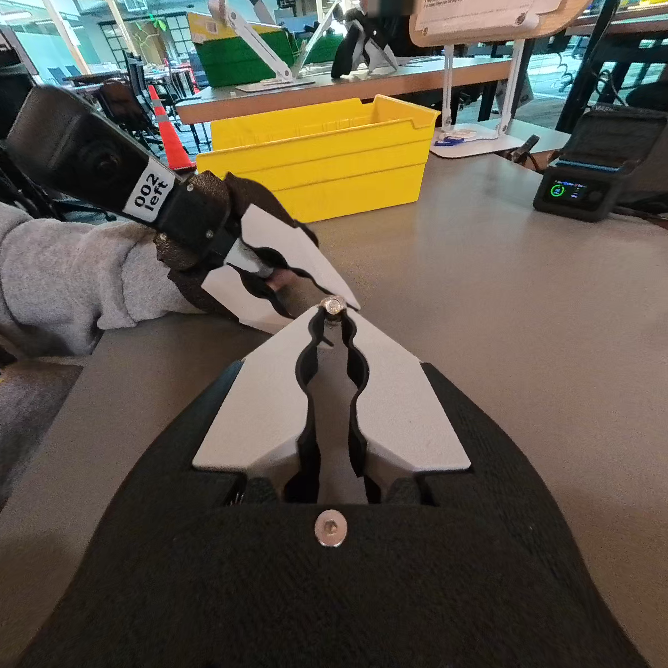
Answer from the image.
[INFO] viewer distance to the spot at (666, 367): 19 centimetres
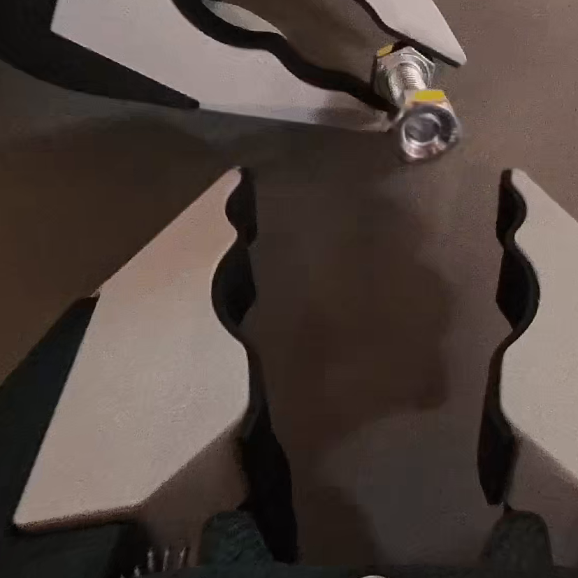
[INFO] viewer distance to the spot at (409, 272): 16 centimetres
